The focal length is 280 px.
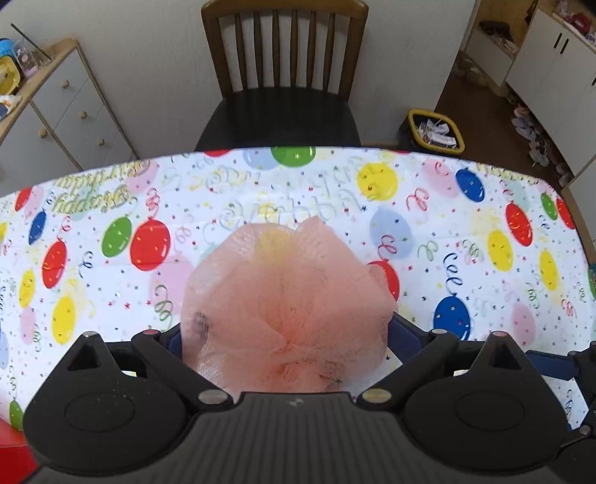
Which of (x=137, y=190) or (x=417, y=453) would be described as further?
(x=137, y=190)

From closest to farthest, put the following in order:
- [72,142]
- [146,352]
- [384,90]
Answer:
[146,352] < [72,142] < [384,90]

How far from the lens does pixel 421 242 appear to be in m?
0.217

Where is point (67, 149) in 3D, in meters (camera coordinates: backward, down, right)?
(-0.551, -0.274, -0.640)

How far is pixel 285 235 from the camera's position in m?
0.130

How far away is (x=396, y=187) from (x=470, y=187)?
0.298 feet

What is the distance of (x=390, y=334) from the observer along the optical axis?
0.113 meters

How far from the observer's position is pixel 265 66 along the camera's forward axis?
73.9 centimetres

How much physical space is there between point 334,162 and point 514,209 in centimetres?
21.0

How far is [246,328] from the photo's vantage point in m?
0.107

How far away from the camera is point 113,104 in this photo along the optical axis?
0.750m

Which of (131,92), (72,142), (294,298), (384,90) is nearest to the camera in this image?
(294,298)

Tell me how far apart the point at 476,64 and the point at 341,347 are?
8.947 ft

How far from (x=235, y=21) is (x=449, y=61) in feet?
2.420

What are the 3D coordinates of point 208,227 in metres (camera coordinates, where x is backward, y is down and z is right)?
(-0.222, -0.016, -0.071)

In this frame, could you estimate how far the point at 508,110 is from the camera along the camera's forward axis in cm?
149.5

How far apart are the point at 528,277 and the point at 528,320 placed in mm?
44

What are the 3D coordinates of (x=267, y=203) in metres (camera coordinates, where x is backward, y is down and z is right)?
(-0.231, -0.036, -0.023)

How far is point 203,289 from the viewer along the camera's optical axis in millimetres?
110

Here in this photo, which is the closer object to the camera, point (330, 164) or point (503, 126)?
point (330, 164)

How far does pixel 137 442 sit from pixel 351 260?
11.1cm

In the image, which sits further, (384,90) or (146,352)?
(384,90)

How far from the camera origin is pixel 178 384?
2.39 inches
